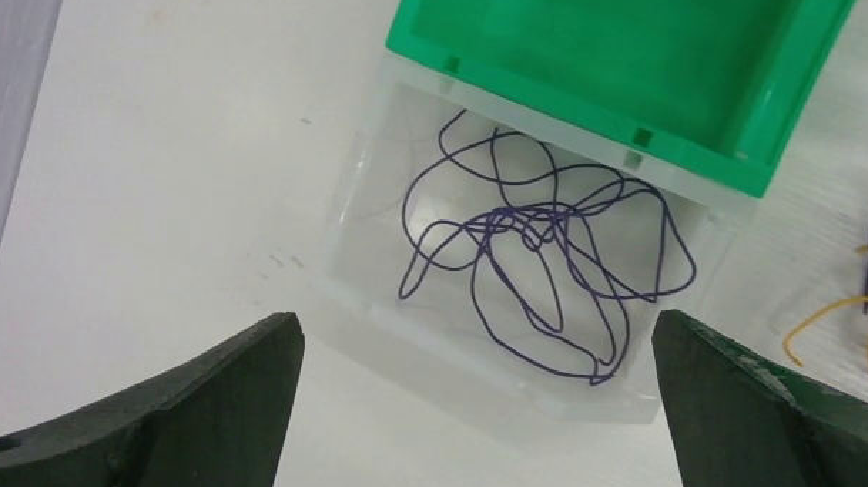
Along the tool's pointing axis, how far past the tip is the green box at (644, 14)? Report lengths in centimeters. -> 21.1 centimeters
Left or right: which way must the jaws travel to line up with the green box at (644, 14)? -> right
